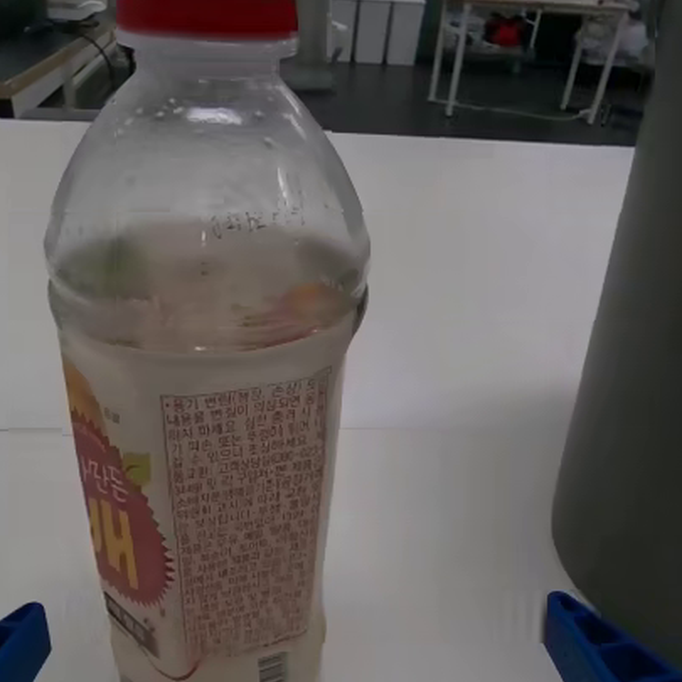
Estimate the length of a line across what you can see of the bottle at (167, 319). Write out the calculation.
True size ≈ 6.1 cm
Edge pixels: (56, 319), (359, 319)
Apparent size = 359 - 56 = 303 px
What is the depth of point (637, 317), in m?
0.206
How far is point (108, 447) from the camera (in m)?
0.142
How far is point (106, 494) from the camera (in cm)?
15.3
